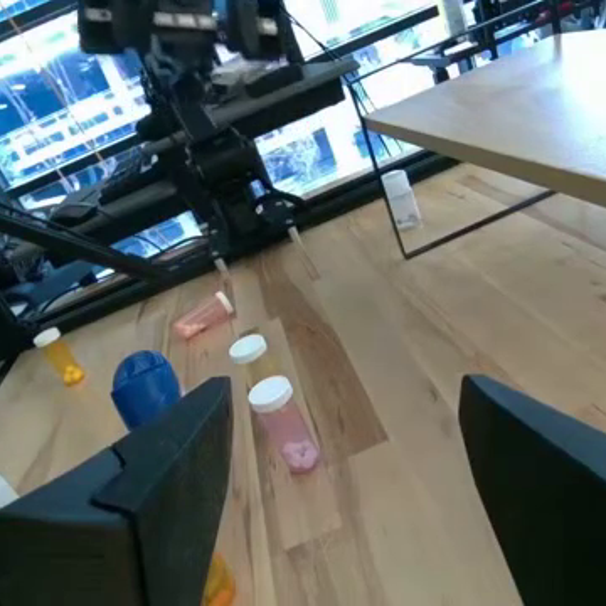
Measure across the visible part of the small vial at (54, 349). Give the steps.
True span ≈ 6.5 cm
Endpoints: (43, 331), (75, 383)
Span in the image = √((75 - 43)² + (383 - 331)²) = 61 px
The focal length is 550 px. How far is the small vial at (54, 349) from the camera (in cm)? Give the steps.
Distance from the camera = focal length · true span / span in the image = 550 · 6.5 / 61 = 58.6 cm
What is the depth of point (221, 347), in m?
0.54
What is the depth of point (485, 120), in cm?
33.3
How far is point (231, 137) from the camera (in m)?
0.69
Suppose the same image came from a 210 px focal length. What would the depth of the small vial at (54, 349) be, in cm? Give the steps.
Distance from the camera = focal length · true span / span in the image = 210 · 6.5 / 61 = 22.4 cm
